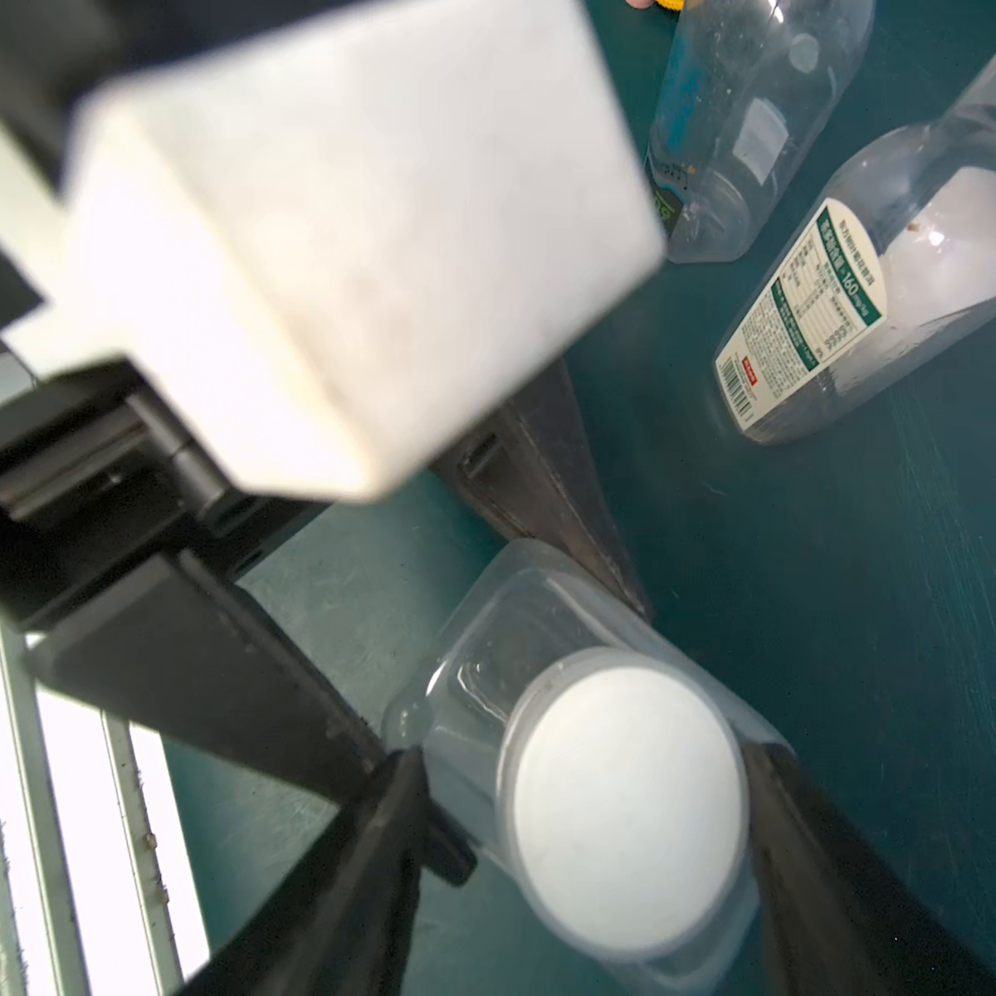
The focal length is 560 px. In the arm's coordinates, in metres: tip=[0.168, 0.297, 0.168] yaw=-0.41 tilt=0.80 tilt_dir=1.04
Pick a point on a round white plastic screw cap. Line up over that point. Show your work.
Round white plastic screw cap: pixel (624, 811)
Going straight down, the gripper lands at: (577, 784)
Gap right in the image ≈ 0.006 m
Gap up in the image ≈ -0.002 m
Image right, in the arm's axes = (cos(yaw), sin(yaw)) = (cos(-0.41), sin(-0.41)) = (0.917, -0.399)
Image up, in the arm's axes = (-sin(yaw), cos(yaw)) = (0.399, 0.917)
Move = gap right × image right + gap up × image up = 0.006 × (0.917, -0.399) + (-0.002) × (0.399, 0.917) = (0.005, -0.004) m
Target = tip + move = (0.168, 0.297) + (0.005, -0.004) = (0.173, 0.293) m
Length of the move = √(0.005² + (-0.004)²) = 0.006 m
Lined up already (within 0.02 m)? 0.006 < 0.02, so yes
